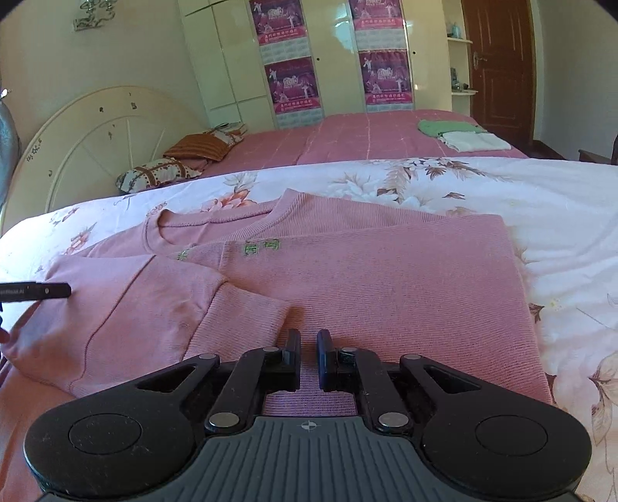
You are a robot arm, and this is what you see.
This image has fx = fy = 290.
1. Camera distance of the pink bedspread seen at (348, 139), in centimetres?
121.4 cm.
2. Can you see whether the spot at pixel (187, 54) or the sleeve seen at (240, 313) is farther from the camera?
The spot at pixel (187, 54).
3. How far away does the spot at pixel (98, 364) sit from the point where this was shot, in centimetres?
16.8 cm.
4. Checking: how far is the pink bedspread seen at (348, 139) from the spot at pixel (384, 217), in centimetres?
111.6 cm.
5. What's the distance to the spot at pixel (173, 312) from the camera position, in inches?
7.4 in.
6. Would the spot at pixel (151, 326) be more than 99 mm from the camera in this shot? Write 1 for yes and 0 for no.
1
